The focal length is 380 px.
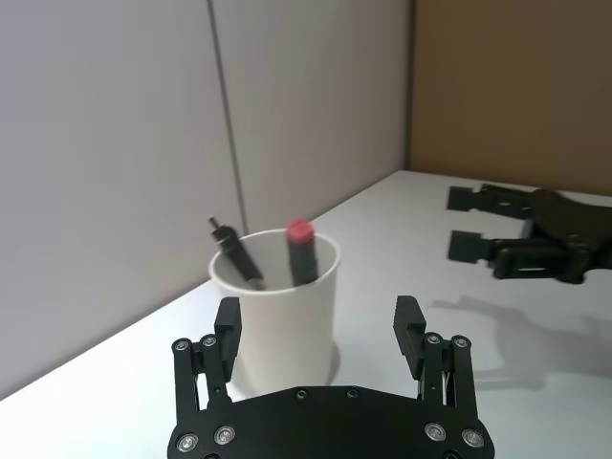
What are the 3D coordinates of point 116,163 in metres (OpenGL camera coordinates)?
(-0.174, 0.062, -0.344)

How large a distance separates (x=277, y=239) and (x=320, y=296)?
0.257ft

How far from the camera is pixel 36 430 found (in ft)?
0.92

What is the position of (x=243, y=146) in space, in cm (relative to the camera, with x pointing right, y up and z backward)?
(-7.6, 10.3, -46.1)

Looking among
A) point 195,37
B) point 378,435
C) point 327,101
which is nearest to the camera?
point 378,435

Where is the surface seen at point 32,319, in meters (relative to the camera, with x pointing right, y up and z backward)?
(-0.233, -0.076, -0.318)

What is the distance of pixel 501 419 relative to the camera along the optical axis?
259 mm

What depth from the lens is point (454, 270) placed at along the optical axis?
1.433 feet

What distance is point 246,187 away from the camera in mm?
480

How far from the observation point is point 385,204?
640 millimetres

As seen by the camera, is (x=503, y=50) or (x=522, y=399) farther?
(x=503, y=50)

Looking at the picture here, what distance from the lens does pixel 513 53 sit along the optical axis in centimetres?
60.7

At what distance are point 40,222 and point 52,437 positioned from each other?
165 mm

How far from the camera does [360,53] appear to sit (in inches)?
23.84

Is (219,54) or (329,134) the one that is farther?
(329,134)

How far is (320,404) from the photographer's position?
11.5 cm

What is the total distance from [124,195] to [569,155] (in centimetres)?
66.8

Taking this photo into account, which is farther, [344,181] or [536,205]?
[344,181]

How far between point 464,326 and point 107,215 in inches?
13.70

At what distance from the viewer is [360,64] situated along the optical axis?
611 mm

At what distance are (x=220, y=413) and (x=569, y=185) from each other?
0.72 meters

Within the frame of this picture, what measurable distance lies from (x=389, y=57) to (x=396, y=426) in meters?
0.69

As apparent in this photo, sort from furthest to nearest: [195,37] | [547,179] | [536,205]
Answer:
[547,179], [195,37], [536,205]
